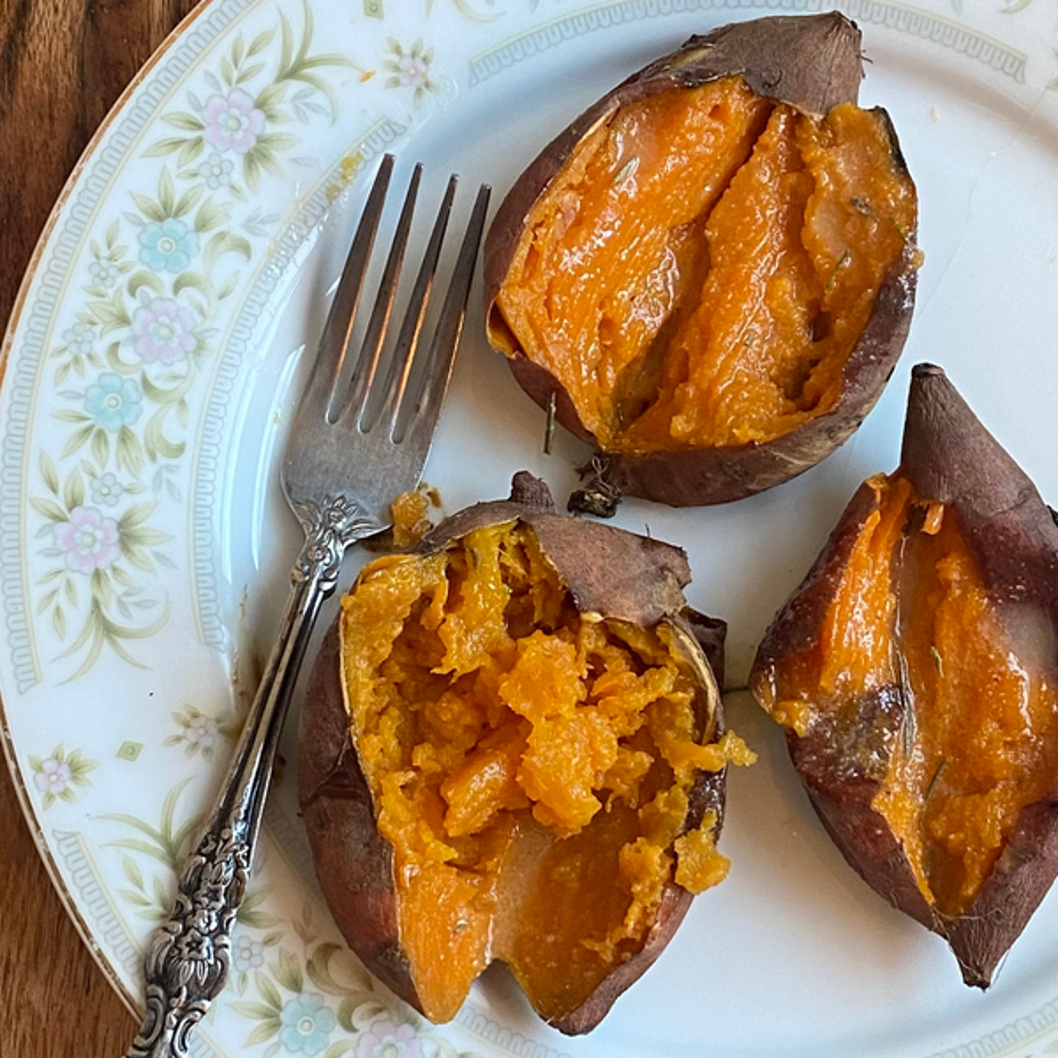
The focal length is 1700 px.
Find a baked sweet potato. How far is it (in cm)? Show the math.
Pixel: (517, 760)
Endpoints: (454, 1014), (543, 485)
Apparent size = sqrt((543 - 454)^2 + (1014 - 485)^2) = 536 px
Real size: about 9.6 cm
Depth = focal length * real size / apparent size = 1700 * 9.6 / 536 = 30.4 cm
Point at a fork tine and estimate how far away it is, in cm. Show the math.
Pixel: (445, 335)
Endpoints: (413, 439), (487, 184)
Apparent size = sqrt((487 - 413)^2 + (439 - 184)^2) = 266 px
Real size: about 5.2 cm
Depth = focal length * real size / apparent size = 1700 * 5.2 / 266 = 33.2 cm
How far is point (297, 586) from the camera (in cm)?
32.7
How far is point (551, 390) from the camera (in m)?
0.321
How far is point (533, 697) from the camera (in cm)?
30.1
